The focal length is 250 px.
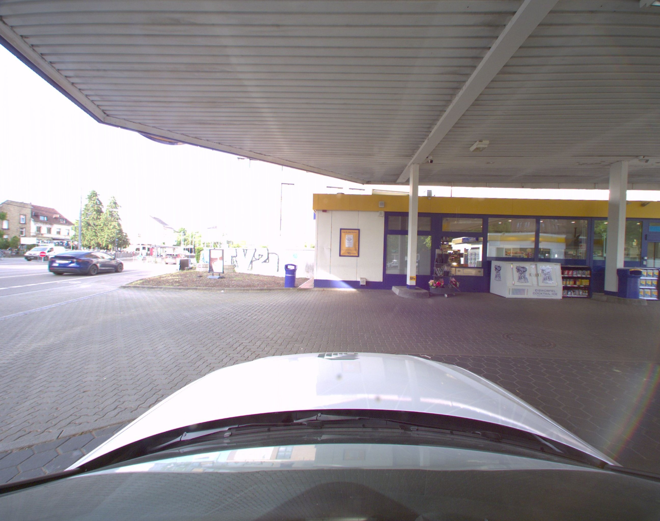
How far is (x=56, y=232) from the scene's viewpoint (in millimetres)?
67723

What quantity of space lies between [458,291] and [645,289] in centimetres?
621

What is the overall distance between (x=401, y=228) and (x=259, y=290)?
5884 millimetres

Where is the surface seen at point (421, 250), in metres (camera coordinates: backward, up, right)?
(-9.35, 0.31, 3.28)

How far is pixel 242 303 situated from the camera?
290 inches

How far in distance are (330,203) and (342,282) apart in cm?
296

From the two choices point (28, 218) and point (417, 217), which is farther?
point (28, 218)

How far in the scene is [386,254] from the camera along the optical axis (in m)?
9.38

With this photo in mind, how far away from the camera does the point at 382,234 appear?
9.35m

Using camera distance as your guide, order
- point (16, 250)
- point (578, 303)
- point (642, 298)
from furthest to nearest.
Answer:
point (16, 250) > point (642, 298) > point (578, 303)

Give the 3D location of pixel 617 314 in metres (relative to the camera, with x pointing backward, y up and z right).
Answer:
(-6.46, -1.42, 7.39)

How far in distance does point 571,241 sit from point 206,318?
1790 cm

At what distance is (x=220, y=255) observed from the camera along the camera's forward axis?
12961 millimetres

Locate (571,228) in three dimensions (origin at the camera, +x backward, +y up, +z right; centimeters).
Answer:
(-1214, 147, 1163)

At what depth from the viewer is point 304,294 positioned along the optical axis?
8.49 m

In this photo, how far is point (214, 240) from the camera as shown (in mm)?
18665

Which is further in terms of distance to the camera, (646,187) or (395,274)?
(646,187)

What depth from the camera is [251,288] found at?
9508mm

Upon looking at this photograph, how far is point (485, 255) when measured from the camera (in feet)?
30.2

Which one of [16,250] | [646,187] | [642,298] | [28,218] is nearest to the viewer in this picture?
[642,298]

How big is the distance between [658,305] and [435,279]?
21.7 ft

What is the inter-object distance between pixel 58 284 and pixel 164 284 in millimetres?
6936

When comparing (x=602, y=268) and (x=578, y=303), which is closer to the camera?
(x=578, y=303)
